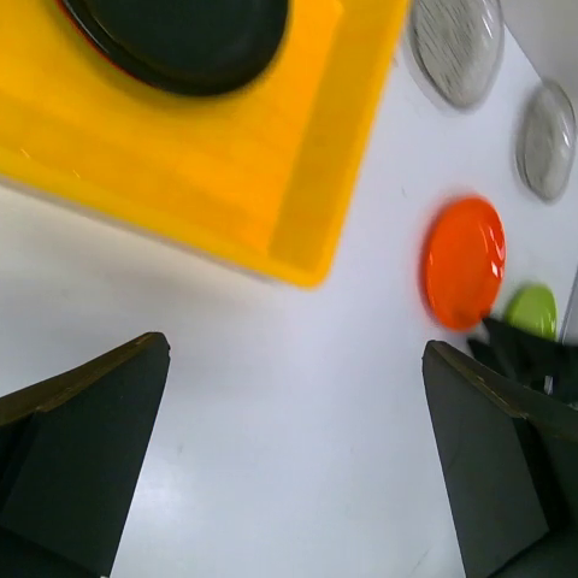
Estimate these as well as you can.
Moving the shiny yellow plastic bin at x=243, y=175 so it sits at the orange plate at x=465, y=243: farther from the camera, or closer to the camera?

Farther

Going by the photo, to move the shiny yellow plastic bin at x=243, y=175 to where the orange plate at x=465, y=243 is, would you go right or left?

Right

